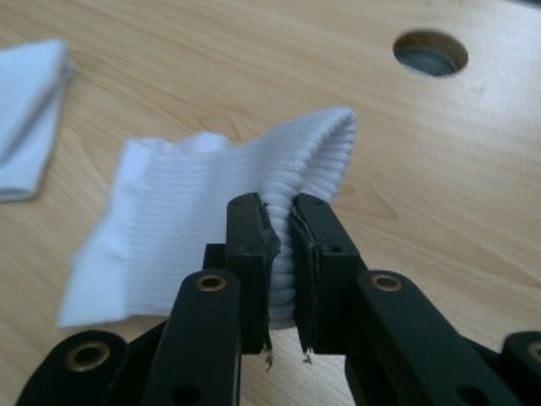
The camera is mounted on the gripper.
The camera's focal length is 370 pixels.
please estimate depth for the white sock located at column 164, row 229 18.1 cm from the camera.
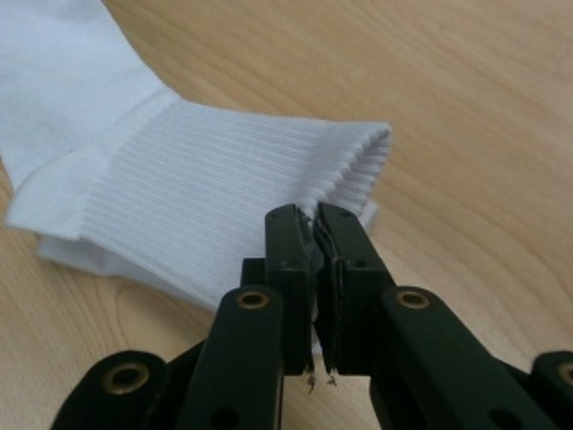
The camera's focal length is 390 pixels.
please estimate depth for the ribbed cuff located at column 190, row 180 15.0 cm from the camera.
